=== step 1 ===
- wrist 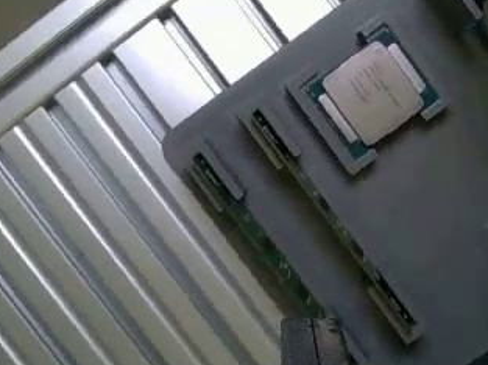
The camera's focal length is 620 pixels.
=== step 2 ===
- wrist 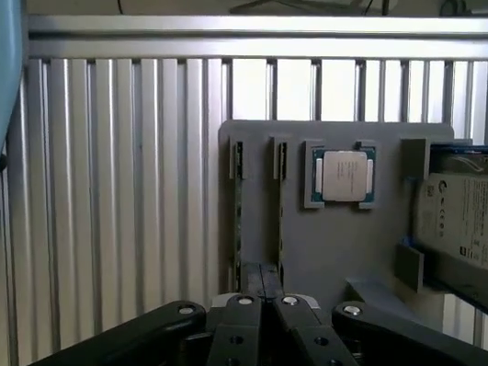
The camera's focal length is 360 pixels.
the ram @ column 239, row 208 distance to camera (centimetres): 31.4
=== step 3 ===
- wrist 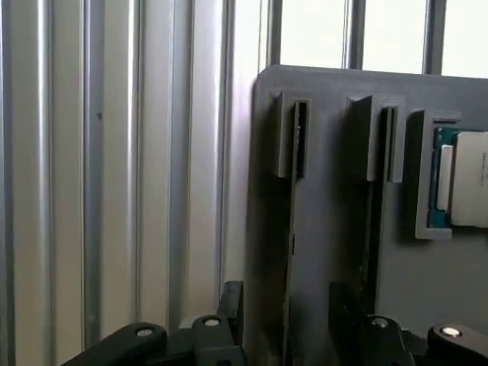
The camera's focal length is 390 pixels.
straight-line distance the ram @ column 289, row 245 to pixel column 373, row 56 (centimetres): 9.9
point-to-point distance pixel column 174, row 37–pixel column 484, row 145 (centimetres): 14.9
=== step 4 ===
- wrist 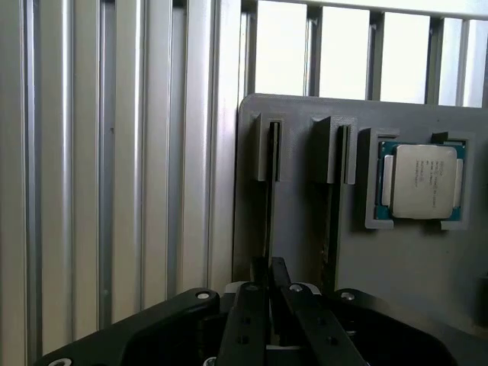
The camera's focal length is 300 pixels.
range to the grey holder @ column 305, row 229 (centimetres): 18.0
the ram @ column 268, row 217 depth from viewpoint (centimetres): 17.0
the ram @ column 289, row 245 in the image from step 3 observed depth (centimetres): 16.8
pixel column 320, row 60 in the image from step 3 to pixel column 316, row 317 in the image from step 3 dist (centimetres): 12.2
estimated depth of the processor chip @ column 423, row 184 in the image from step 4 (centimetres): 16.9
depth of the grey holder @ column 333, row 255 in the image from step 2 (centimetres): 33.1
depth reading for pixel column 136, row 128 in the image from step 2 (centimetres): 32.7
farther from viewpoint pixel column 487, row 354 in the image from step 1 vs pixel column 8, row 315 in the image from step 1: pixel column 8, row 315 in the image from step 1
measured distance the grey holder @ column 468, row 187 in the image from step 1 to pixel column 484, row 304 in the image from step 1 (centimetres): 6.4
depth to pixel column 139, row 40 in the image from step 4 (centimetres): 17.2
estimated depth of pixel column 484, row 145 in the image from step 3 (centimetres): 16.7
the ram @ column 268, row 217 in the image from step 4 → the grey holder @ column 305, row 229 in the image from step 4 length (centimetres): 2.6
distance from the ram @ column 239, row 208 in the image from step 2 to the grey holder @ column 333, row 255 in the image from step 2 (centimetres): 9.7
